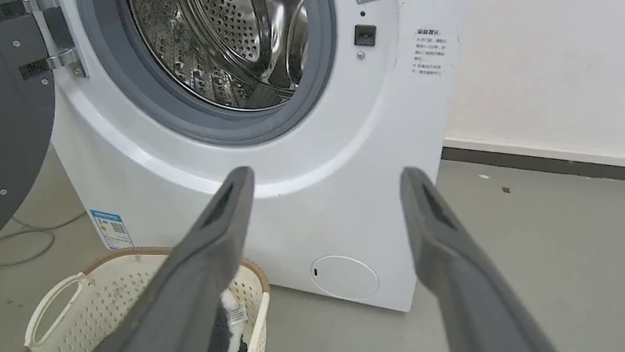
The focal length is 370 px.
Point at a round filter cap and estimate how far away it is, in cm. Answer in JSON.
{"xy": [343, 277], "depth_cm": 60.9}
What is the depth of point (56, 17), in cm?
47.8
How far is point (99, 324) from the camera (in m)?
0.572
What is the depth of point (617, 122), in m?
0.857
